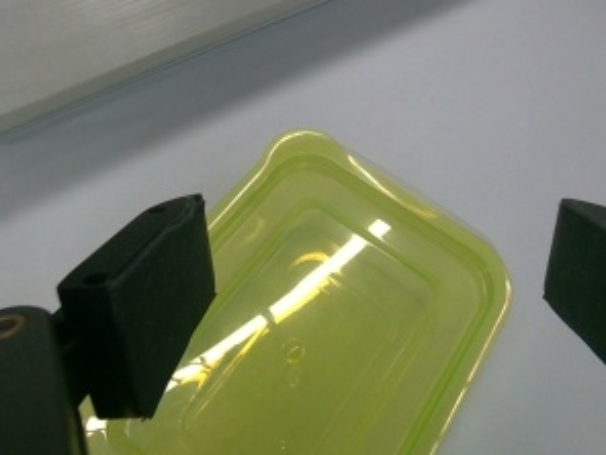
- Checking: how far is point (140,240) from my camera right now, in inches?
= 3.3
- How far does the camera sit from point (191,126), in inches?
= 9.7
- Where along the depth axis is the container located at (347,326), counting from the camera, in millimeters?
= 198
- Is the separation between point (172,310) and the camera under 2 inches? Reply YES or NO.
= NO
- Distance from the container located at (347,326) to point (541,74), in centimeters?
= 21.1
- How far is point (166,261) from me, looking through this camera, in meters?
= 0.086
